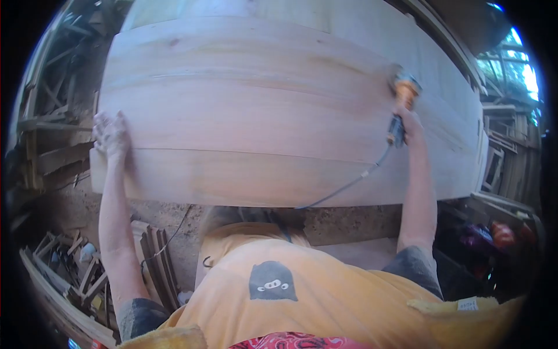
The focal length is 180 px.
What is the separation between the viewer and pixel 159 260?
1.104 metres

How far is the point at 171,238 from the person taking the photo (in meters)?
1.192

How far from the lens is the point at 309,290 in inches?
8.37

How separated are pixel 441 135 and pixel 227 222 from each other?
3.126 ft

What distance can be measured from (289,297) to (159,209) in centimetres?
133.5

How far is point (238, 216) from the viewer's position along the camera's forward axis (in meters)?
0.656

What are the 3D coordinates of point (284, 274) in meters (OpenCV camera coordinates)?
(0.008, 0.162, 0.261)

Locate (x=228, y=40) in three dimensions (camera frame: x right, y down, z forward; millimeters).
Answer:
(-126, -328, 331)

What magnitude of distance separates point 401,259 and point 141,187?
60.7 centimetres

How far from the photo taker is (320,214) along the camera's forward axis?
1.502 m

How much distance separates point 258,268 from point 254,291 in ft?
0.221

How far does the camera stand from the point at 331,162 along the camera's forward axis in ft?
1.487

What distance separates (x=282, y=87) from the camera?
1.292ft

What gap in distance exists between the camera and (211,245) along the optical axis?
0.522 meters

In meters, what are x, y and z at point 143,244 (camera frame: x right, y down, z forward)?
(-0.951, 0.484, 0.904)

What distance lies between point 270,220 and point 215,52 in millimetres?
608

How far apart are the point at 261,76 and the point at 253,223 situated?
0.488 m

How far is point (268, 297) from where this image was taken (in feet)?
0.685
